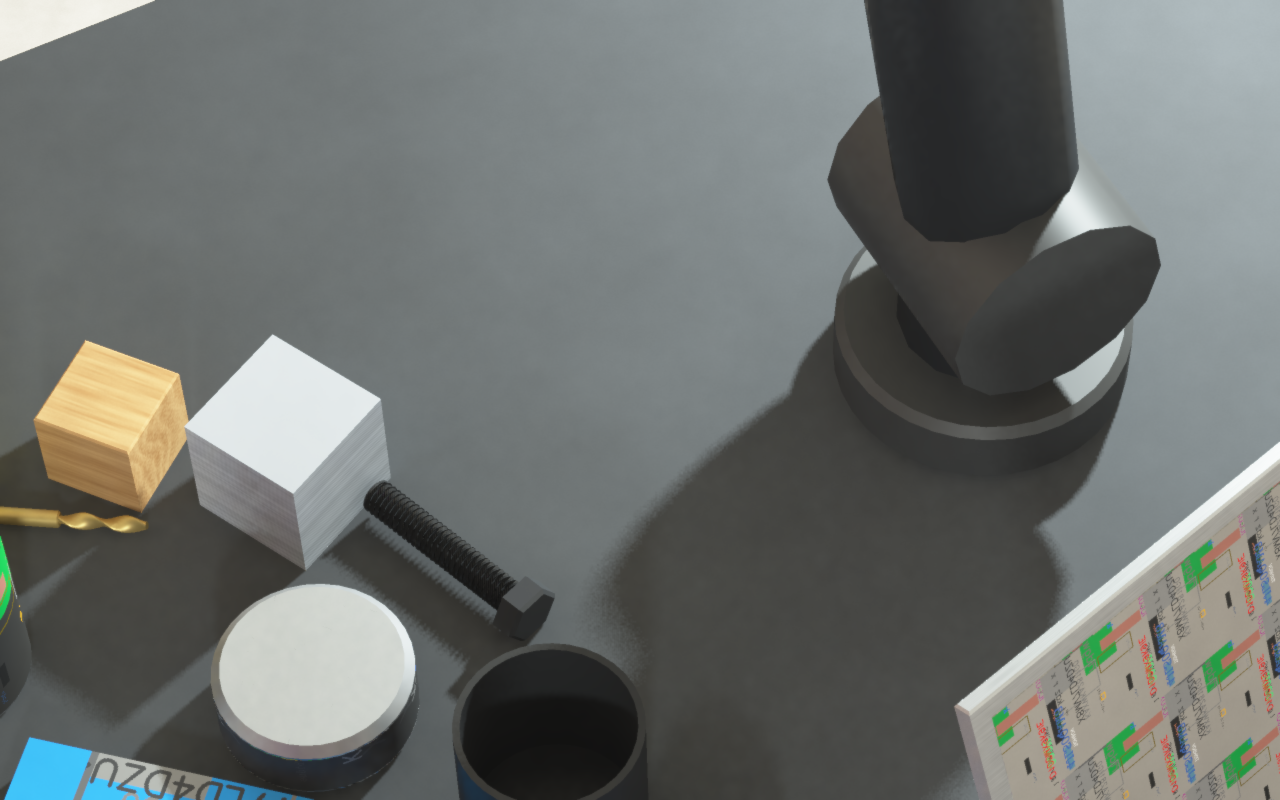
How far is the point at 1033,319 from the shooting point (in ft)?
5.209

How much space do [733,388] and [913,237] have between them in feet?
0.473

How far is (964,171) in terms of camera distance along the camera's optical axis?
1.523 metres

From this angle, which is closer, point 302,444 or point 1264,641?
point 1264,641

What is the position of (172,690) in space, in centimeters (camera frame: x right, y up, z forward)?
(-19.8, -12.3, 160.9)

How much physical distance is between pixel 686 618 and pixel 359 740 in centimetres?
15.8

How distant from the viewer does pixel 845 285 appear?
5.528ft

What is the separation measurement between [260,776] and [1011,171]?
15.65 inches

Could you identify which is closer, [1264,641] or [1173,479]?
[1264,641]

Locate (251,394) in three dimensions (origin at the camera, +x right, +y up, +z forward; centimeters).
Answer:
(-16.6, 0.2, 162.5)

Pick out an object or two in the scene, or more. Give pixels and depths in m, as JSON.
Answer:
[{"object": "bolt", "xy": [463, 562], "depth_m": 1.621}, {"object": "can", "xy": [315, 687], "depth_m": 1.568}]

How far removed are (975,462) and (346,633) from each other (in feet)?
0.938

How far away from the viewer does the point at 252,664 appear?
1.575 metres

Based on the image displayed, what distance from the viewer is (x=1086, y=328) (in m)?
1.615

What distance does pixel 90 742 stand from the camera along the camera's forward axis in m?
1.595

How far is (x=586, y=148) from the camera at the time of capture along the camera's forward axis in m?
1.777

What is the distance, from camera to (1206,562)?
4.611 feet

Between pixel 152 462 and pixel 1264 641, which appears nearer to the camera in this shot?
pixel 1264 641
